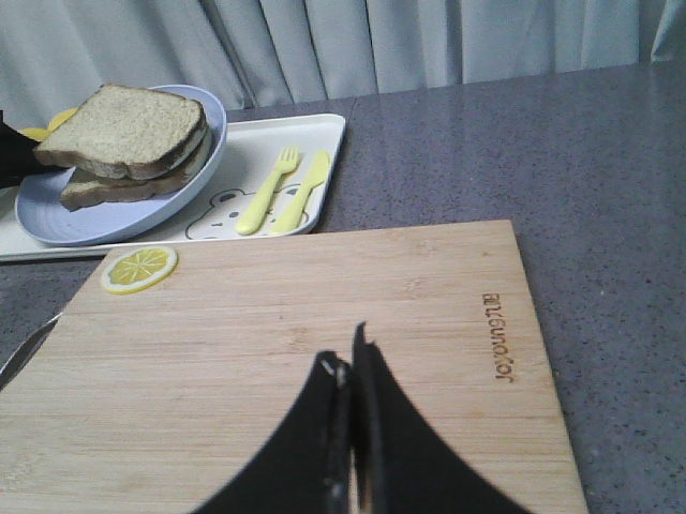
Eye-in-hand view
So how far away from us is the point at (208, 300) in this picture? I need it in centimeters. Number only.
37.4
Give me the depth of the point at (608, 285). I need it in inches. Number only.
13.7
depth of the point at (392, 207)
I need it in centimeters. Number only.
47.1
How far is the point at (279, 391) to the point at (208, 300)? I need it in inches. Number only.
4.2
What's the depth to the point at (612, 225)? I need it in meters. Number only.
0.400
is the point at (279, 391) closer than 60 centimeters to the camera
Yes
